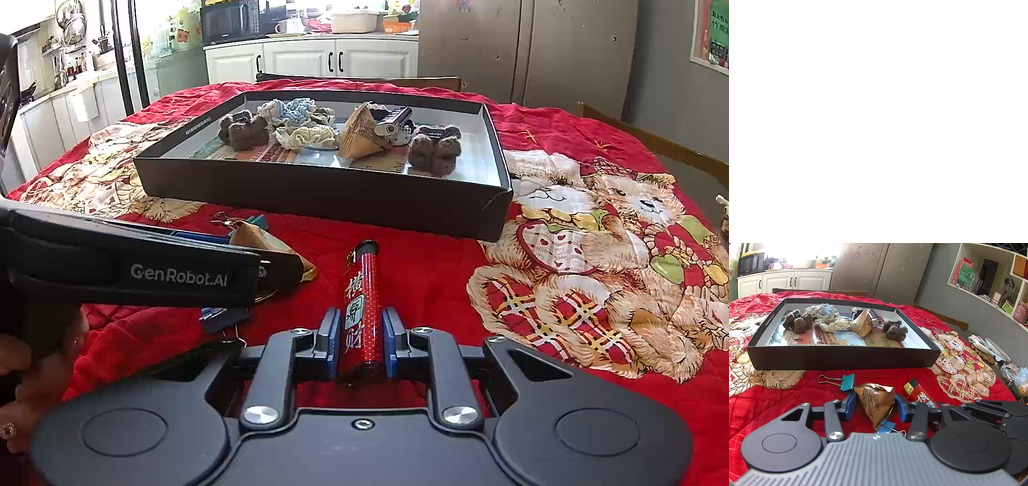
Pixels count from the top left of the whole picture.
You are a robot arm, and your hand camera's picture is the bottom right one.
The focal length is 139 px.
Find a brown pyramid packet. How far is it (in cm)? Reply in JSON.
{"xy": [876, 404], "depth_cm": 12.9}
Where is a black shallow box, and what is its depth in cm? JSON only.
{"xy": [841, 359], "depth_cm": 18.6}
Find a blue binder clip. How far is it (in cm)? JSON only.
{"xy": [886, 427], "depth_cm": 13.5}
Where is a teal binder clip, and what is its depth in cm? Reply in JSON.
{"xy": [847, 383], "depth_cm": 17.1}
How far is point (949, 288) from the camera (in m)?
1.051
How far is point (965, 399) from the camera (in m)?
0.211
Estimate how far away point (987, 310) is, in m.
0.731
